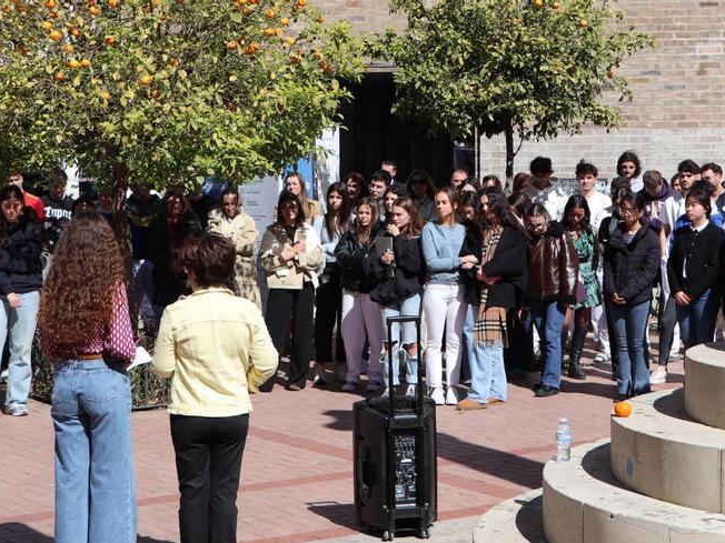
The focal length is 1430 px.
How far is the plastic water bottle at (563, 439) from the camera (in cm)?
778.1
